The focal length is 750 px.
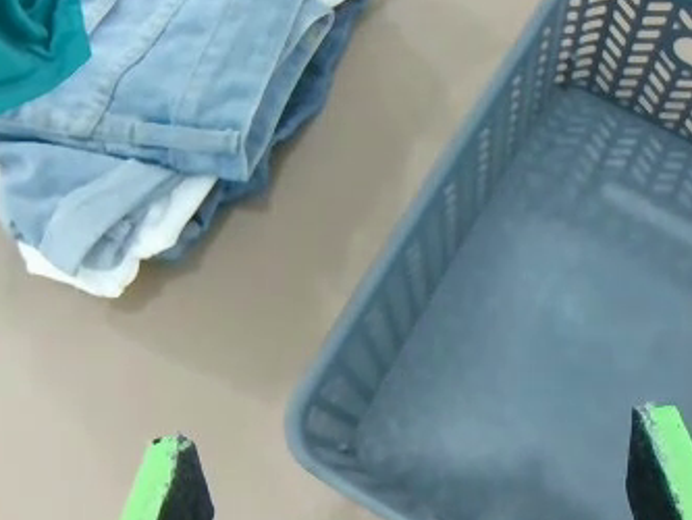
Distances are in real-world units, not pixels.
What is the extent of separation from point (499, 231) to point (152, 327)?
0.219 meters

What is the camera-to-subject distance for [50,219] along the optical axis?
1.240 feet

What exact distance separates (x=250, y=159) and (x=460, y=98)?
0.479 feet

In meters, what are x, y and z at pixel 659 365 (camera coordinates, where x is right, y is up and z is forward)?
(0.180, -0.062, 0.410)

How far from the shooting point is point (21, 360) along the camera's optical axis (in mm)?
459

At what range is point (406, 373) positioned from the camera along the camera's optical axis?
0.425m

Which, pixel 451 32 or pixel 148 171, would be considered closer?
pixel 148 171

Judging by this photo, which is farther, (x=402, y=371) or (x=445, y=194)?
(x=402, y=371)

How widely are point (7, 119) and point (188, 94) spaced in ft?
0.349

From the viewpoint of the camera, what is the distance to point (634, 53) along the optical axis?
1.355 feet

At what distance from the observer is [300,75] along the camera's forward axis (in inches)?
19.18

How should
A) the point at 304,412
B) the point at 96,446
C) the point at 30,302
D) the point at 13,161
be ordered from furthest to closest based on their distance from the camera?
the point at 30,302 → the point at 96,446 → the point at 13,161 → the point at 304,412

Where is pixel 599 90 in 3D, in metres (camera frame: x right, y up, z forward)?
(0.162, 0.110, 0.462)

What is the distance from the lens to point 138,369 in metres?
0.449

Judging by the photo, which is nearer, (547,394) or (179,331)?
(547,394)

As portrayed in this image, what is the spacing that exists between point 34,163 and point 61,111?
3.5 centimetres

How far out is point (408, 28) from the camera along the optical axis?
0.506m

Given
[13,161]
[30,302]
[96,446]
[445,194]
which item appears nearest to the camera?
[445,194]

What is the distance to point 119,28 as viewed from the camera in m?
0.429

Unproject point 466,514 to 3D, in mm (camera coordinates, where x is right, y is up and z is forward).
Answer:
(63, -140, 395)

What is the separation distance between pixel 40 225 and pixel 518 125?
0.269m

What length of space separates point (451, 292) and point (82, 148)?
0.746ft

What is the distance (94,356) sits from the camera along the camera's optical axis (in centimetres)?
45.4
